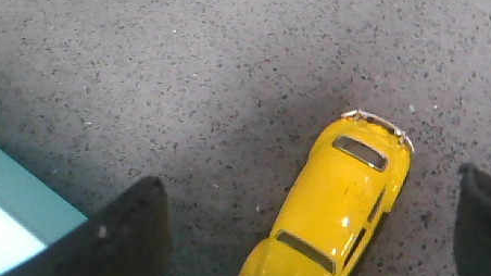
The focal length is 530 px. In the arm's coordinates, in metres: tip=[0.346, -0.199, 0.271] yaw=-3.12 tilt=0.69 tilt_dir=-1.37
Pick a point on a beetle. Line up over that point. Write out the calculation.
Beetle: pixel (328, 227)
Going straight down, the gripper lands at: (335, 250)
Offset right in the image ≈ -0.003 m
Offset up in the image ≈ 0.009 m
Image right, in the arm's axes = (cos(yaw), sin(yaw)) = (cos(-3.12), sin(-3.12)) = (-1.000, -0.022)
Image up, in the arm's axes = (-sin(yaw), cos(yaw)) = (0.022, -1.000)
Move = offset right × image right + offset up × image up = -0.003 × (-1.000, -0.022) + 0.009 × (0.022, -1.000) = (0.003, -0.009) m
Goal = tip + move = (0.346, -0.199) + (0.003, -0.009) = (0.349, -0.208) m
Length of the move = √(0.003² + (-0.009)²) = 0.009 m
Lined up to begin with (within 0.02 m)? 0.009 < 0.02, so yes
